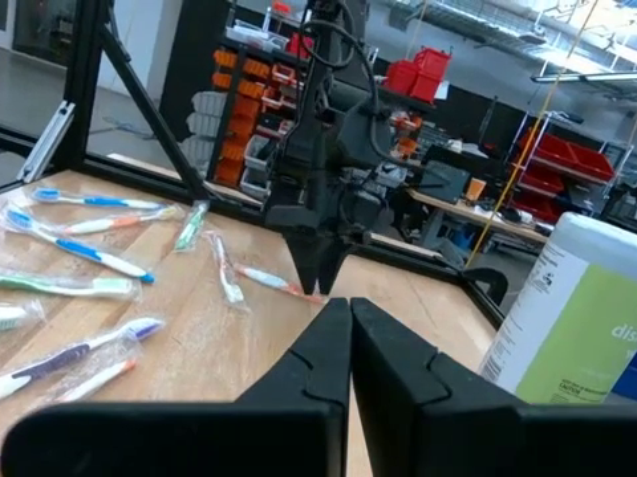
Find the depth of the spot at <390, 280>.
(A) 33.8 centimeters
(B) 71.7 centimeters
B
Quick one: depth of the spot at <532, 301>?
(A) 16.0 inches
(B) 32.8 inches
A
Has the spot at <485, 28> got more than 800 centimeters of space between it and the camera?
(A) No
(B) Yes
A
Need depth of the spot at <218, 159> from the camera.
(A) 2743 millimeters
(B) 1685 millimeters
A
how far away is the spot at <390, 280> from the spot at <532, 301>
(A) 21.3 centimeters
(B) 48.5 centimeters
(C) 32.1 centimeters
C
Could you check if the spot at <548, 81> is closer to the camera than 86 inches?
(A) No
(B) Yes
A
